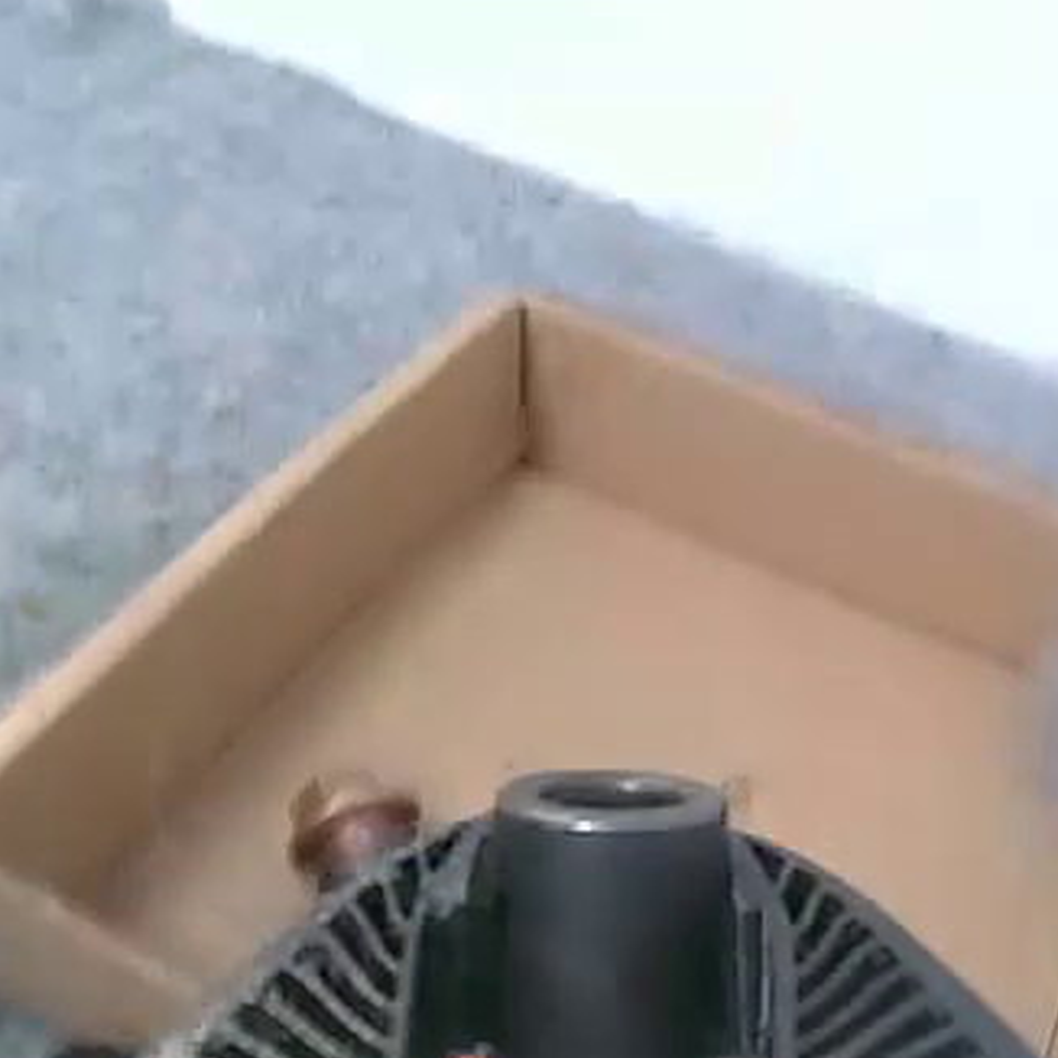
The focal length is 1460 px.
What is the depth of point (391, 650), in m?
0.258
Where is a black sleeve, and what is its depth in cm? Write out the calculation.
Pixel: (602, 1030)
Edges: (467, 1016), (729, 1027)
Size in the image = sqrt((729 - 467)**2 + (1027 - 1016)**2) = 262 px
Real size ~ 2.0 cm
Distance = focal length * real size / size in the image = 1460 * 2.0 / 262 = 11.1 cm
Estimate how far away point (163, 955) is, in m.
0.207
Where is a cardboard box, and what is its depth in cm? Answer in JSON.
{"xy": [864, 514], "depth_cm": 27.6}
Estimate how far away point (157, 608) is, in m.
0.206
